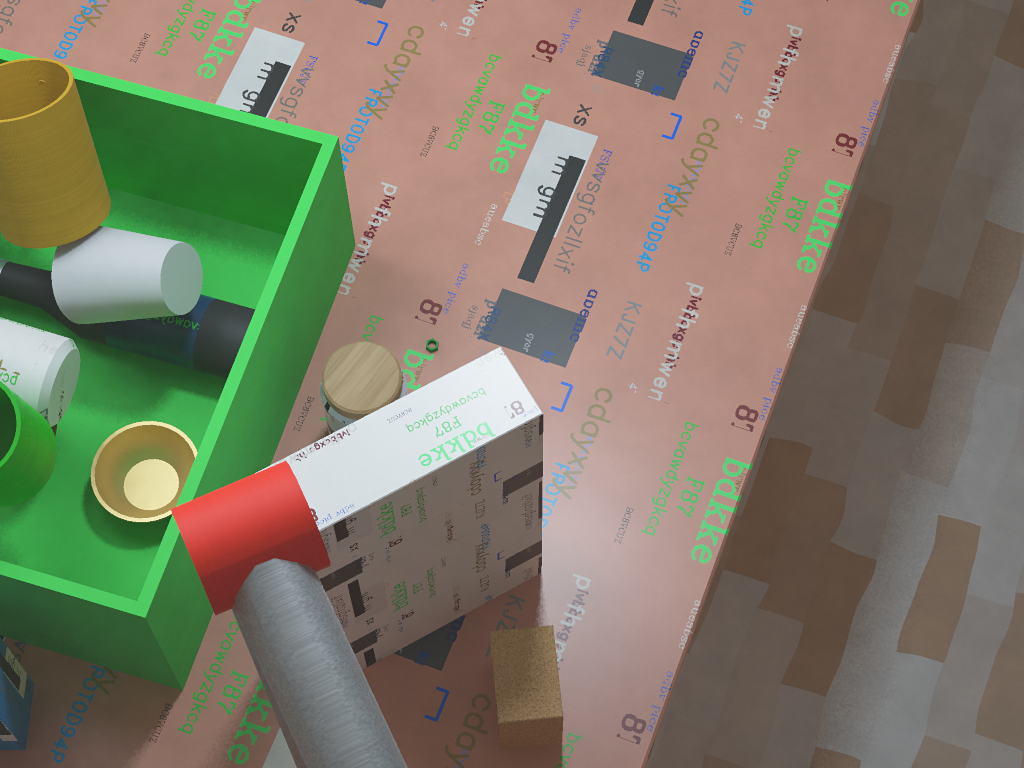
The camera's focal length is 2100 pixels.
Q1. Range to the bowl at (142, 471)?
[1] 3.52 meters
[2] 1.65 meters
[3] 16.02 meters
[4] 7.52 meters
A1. 2

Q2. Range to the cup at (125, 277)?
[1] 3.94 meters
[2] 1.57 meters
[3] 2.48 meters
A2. 2

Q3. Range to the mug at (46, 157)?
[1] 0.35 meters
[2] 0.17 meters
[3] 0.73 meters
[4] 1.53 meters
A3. 4

